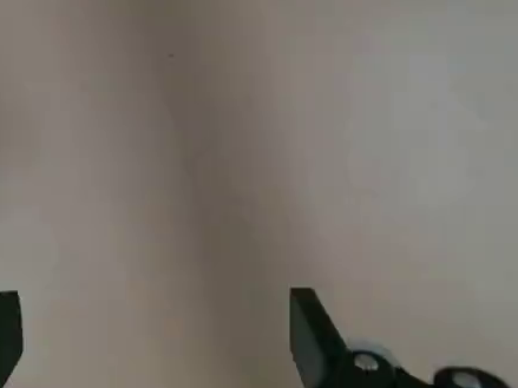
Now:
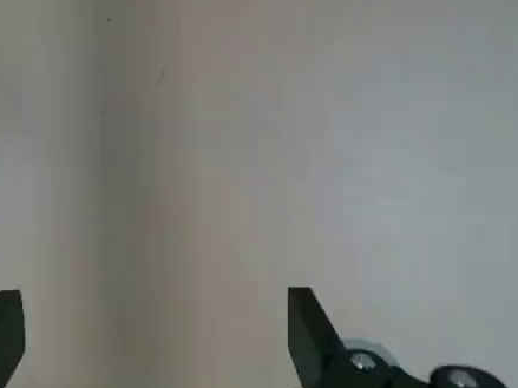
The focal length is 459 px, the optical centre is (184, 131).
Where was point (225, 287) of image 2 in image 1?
[364, 323]
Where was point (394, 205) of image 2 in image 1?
out of view
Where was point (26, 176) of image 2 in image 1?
[113, 253]
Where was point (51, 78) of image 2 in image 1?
[117, 137]
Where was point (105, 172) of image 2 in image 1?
[202, 229]
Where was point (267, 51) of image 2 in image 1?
[362, 48]
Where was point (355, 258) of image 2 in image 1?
[507, 260]
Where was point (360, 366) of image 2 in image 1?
on the gripper
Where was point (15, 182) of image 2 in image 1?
[102, 262]
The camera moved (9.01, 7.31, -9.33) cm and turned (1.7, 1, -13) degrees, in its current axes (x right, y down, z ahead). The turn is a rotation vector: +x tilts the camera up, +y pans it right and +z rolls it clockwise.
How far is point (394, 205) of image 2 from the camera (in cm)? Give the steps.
Same point in image 1: out of view, so can't triangulate
Estimated depth ≈ 61.9 cm
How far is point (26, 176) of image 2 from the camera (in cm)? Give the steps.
Same point in image 1: (113, 253)
Lens distortion: small
Corrected for the turn = (113, 253) rotated by (-1.7, -1, 13) degrees = (77, 248)
Parallax in y = 248 - 176 = 72 px
Pixels from centre = 248 - 131 = 117 px
Depth = (focal length * move down - pixels from centre * move ahead) / parallax = (459 * 7.31 - 117 * (-9.33)) / 72 = (3355.29 - (-1091.61)) / 72 = 4446.9 / 72 = 61.8 cm
